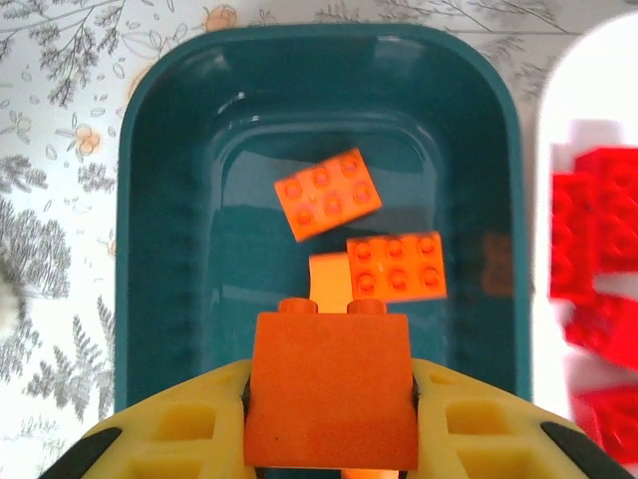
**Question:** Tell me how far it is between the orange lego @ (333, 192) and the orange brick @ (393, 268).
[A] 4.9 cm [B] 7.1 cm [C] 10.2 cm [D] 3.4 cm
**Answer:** [A]

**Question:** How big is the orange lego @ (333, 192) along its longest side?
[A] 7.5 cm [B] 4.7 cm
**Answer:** [B]

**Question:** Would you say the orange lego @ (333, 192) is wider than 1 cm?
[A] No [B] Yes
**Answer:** [B]

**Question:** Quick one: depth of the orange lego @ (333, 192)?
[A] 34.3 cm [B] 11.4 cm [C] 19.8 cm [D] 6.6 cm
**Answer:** [C]

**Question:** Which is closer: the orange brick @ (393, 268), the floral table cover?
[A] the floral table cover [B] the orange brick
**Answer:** [B]

